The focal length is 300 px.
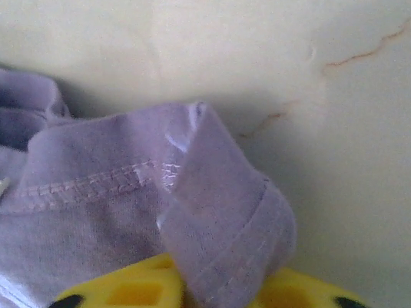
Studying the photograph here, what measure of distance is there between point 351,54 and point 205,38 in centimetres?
3.8

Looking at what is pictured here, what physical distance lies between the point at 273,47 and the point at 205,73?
2.0 cm

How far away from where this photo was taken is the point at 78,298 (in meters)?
0.06

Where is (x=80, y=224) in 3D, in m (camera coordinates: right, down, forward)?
(-0.035, 0.020, 0.085)

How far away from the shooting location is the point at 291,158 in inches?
3.24

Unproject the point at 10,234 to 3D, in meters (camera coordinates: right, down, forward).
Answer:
(-0.057, 0.024, 0.087)

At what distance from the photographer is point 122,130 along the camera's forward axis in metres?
0.09

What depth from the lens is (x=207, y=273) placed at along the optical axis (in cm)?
6.2

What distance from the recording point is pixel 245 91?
0.08 m

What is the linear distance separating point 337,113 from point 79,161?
7.0cm

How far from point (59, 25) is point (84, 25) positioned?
0.01m

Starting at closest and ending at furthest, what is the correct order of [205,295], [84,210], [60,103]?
[205,295], [84,210], [60,103]

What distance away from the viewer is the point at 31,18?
0.11m

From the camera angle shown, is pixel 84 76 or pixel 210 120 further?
pixel 84 76

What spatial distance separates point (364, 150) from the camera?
0.243 ft

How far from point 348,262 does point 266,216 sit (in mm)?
35

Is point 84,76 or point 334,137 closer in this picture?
point 334,137

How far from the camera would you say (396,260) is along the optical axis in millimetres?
77

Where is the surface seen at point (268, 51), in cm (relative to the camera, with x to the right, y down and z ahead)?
(1.6, -2.6, 7.7)

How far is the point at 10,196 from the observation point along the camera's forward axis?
0.288 ft

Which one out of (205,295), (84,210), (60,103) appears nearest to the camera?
(205,295)

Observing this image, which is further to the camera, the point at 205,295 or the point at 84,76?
the point at 84,76

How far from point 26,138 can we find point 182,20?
0.07 metres
